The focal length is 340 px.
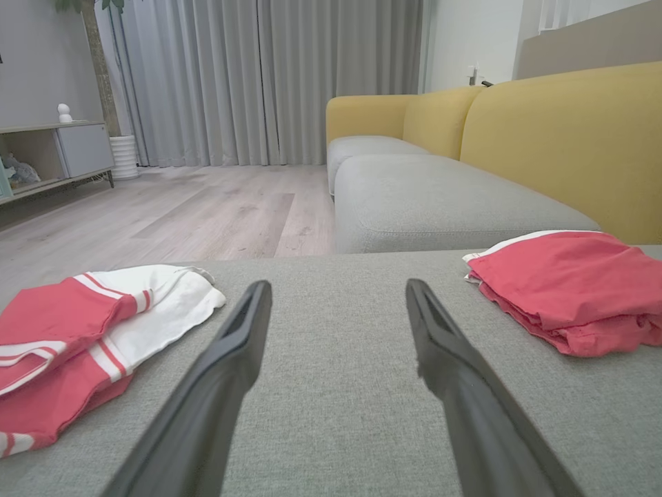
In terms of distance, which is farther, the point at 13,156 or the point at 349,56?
the point at 349,56

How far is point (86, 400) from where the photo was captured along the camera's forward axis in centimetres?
21.0

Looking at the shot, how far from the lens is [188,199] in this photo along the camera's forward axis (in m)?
2.32

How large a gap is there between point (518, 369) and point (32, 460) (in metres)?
0.32

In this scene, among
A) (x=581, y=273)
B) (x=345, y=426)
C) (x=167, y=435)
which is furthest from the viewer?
(x=581, y=273)

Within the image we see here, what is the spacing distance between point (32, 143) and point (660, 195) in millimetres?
3012

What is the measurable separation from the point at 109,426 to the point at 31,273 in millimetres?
1490

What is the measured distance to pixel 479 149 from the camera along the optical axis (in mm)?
1440

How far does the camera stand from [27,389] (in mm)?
210

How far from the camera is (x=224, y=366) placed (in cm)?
7.2

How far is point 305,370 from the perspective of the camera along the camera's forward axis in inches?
9.78

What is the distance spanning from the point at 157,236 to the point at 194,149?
2336 mm

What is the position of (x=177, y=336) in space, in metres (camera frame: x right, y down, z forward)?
(-0.130, 0.074, 0.282)

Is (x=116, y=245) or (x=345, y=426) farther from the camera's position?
(x=116, y=245)

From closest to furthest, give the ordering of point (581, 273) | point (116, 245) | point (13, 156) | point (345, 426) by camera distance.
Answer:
point (345, 426)
point (581, 273)
point (116, 245)
point (13, 156)

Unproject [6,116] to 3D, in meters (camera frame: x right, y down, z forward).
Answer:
(-2.090, -0.854, 2.133)

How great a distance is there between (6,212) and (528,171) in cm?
284.7

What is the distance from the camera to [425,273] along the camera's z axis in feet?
1.28

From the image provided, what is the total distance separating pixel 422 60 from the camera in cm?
332.9

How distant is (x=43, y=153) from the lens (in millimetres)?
2149

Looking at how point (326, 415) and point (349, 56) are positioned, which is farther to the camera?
point (349, 56)

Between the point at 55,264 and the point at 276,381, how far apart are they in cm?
155.8

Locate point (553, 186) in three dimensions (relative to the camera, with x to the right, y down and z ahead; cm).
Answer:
(63.4, -17.8, 94.4)
